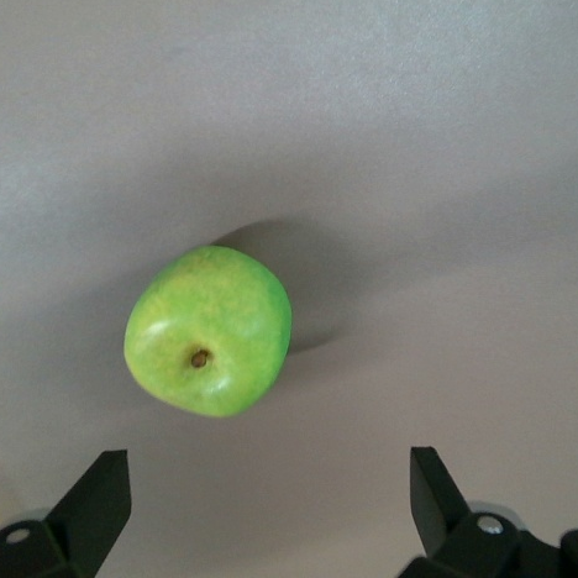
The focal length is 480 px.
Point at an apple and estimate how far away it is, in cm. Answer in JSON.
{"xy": [209, 346], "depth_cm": 21.3}
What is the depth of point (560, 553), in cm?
10.0
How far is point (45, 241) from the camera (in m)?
0.265
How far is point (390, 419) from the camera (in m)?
0.302
